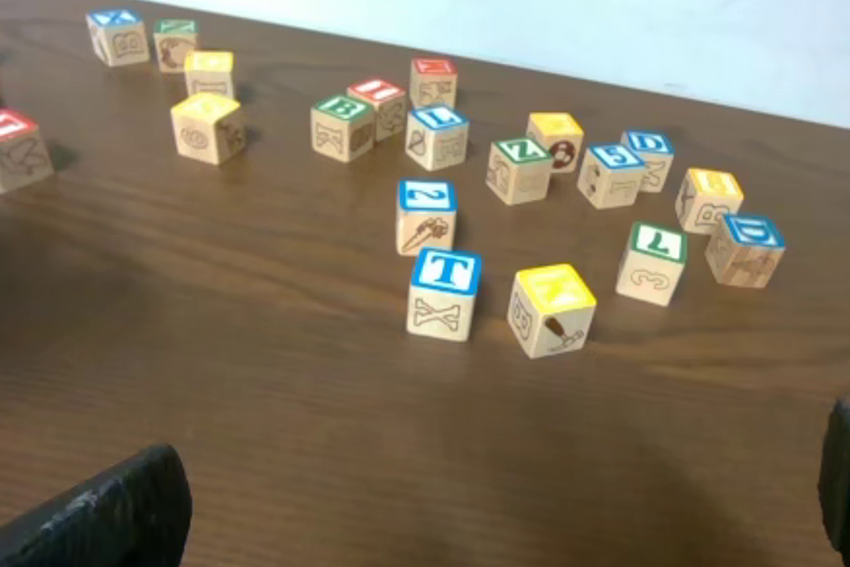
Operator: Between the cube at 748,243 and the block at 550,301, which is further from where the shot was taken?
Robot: the cube
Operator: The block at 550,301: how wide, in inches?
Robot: 1.7 inches
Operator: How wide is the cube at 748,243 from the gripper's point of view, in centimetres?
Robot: 4.1 centimetres
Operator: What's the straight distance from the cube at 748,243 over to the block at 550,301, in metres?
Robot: 0.134 metres
